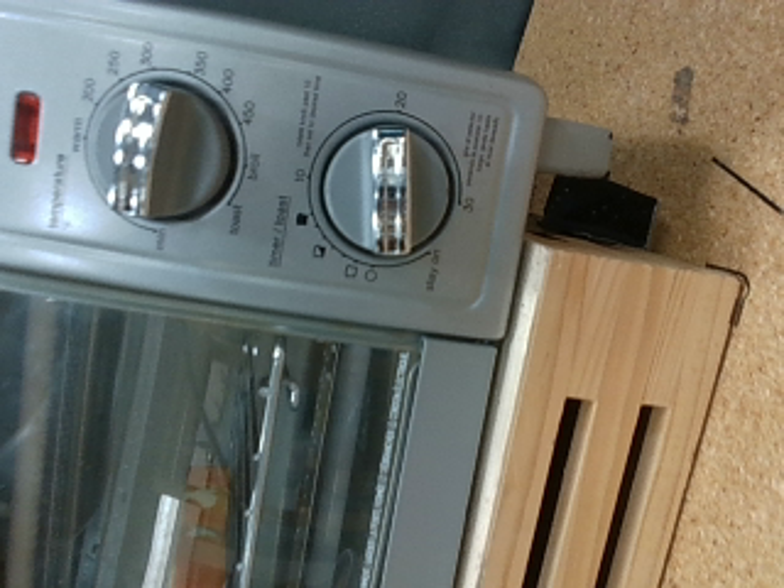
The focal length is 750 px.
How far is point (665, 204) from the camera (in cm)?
27.9
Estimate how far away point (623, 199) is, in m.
0.30
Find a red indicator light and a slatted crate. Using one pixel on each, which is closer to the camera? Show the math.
Red indicator light: at (25, 131), depth ≈ 20.6 cm
Slatted crate: at (606, 437), depth ≈ 23.2 cm
Compare the depths: 20.6 < 23.2
Closer to the camera: red indicator light
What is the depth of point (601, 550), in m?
0.24
